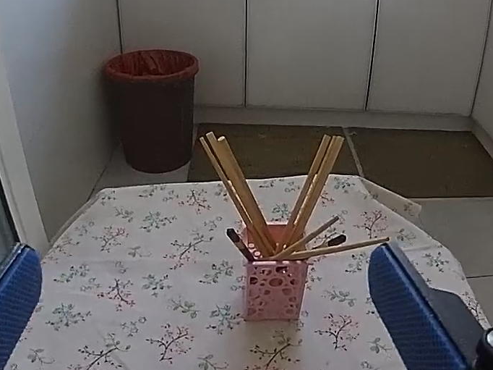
Edge to edge, the brown bin at pixel column 152, row 85 spans 23 centimetres.
The estimate for the length of the brown bin at pixel column 152, row 85 is 37 centimetres.
By my estimate, the brown bin at pixel column 152, row 85 is 115 centimetres from the camera.
From where the picture was taken, the pink holder at pixel column 272, row 284 is about 49 centimetres away.
